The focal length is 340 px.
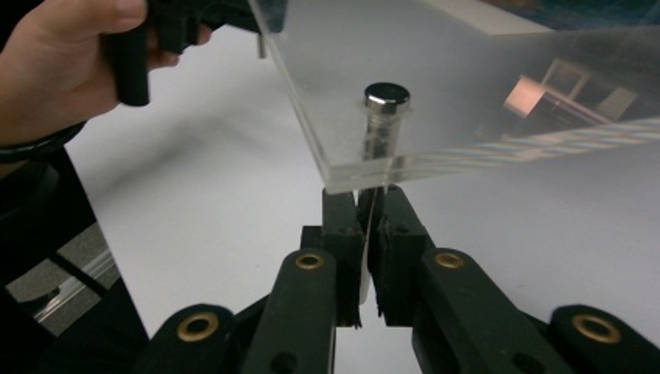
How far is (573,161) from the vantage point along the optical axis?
17.9 centimetres

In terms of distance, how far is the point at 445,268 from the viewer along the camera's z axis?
0.065 metres

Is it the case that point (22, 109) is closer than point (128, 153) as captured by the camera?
Yes

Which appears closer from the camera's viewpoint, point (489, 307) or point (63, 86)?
point (489, 307)

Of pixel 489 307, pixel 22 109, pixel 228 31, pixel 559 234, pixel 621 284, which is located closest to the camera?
pixel 489 307

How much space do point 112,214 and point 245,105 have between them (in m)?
0.152

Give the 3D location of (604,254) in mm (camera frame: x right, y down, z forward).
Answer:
(117, 29, 143)

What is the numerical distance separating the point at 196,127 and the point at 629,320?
1.114ft

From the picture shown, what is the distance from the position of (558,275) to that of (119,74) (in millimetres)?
311

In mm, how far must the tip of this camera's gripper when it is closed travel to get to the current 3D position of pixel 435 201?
91

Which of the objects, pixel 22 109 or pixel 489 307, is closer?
pixel 489 307

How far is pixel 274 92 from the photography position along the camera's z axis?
334 millimetres

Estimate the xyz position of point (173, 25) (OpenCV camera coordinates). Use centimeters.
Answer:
(-10.6, -11.0, 22.9)

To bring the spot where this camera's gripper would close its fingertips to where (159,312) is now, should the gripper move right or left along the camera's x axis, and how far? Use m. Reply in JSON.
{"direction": "left", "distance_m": 0.108}

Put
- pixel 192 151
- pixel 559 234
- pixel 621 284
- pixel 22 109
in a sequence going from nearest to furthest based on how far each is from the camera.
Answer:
pixel 621 284 → pixel 559 234 → pixel 22 109 → pixel 192 151

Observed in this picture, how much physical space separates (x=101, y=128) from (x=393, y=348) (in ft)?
1.413

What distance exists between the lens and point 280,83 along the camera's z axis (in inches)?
13.51

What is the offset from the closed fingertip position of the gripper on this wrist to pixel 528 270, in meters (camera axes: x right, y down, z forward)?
(0.079, 0.030, 0.036)

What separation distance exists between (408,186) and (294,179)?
0.260ft

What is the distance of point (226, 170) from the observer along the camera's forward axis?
0.269 m

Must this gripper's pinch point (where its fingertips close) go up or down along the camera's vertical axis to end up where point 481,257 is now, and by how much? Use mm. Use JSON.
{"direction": "down", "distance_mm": 27}

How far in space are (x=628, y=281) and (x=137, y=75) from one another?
32.2 centimetres

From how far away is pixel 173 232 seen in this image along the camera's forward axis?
239 millimetres

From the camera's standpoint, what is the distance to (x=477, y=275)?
63 mm

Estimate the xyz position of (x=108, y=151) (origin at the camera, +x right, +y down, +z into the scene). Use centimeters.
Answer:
(-23.9, -3.7, 36.3)

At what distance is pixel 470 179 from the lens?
0.625 ft

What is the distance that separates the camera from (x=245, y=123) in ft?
1.015
